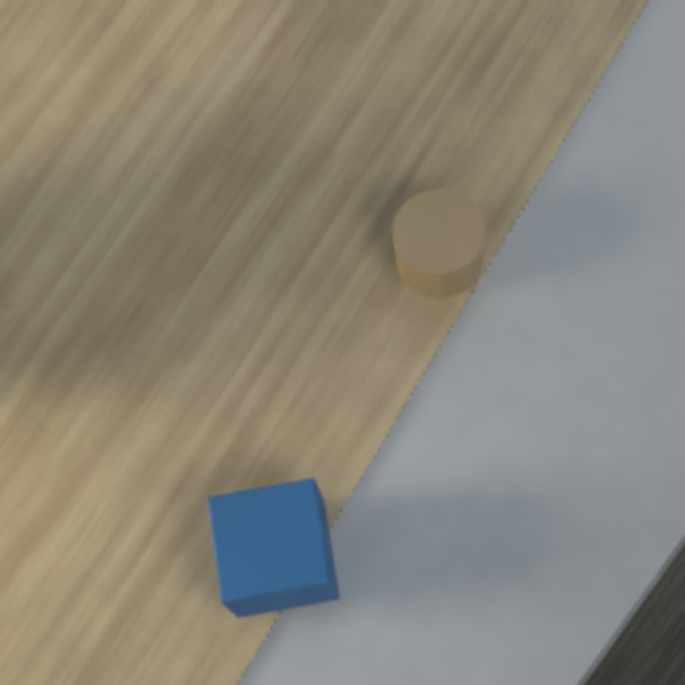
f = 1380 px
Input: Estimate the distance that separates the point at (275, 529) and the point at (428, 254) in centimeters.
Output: 12 centimetres
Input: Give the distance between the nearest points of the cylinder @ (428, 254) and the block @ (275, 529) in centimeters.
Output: 9 centimetres
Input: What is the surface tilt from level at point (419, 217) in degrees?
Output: 0 degrees
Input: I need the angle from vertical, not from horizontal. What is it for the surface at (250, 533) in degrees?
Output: 90 degrees
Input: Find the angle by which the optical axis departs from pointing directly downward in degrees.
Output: 20 degrees
